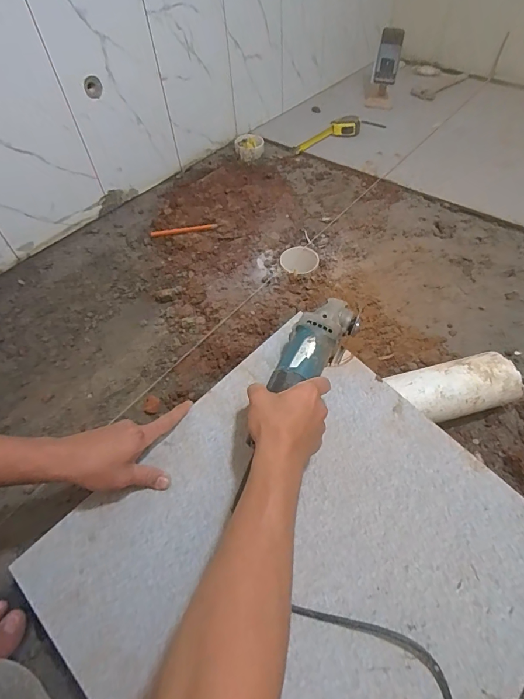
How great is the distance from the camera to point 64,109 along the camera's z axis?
33.39 inches

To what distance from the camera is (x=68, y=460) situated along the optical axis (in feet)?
1.48

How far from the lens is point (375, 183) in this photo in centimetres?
107.5

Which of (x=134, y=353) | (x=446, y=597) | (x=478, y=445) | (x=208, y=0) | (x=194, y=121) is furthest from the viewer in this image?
(x=194, y=121)

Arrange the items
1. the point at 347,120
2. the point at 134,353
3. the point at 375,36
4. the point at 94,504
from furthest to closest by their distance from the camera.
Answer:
the point at 375,36, the point at 347,120, the point at 134,353, the point at 94,504

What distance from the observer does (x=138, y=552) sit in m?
0.50

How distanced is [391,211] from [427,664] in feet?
3.04

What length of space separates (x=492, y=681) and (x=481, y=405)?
331mm

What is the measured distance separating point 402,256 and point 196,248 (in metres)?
0.50

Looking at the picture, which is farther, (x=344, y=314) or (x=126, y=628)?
(x=344, y=314)

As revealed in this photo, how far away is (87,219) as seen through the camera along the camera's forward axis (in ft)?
3.33

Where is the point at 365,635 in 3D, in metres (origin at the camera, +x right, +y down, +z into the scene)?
(0.119, 0.318, 0.456)

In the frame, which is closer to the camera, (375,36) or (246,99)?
(246,99)

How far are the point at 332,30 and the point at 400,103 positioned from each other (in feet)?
1.16

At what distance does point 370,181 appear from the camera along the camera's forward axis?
42.53 inches

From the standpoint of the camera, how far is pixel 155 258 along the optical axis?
0.94m

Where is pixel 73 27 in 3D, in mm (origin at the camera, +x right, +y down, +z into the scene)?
(-372, -645, 767)

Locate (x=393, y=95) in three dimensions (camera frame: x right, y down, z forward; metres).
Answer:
(0.518, -1.002, 1.433)

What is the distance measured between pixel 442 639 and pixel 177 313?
0.66 meters

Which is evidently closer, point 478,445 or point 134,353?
point 478,445

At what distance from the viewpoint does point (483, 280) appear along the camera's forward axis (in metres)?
0.84

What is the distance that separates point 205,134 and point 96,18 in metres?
0.41

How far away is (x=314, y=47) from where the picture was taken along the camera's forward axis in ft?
4.35
